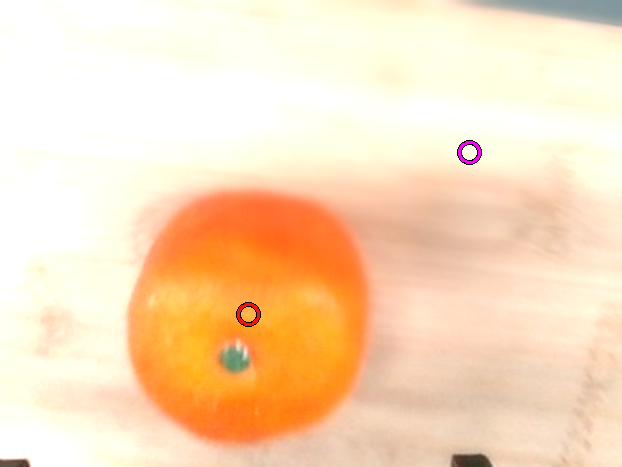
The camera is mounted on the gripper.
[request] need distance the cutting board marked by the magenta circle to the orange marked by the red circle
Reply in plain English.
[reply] Approximately 90 millimetres.
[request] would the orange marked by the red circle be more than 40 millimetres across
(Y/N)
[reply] Y.
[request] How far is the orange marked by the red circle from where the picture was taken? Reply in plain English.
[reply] The depth is 176 millimetres.
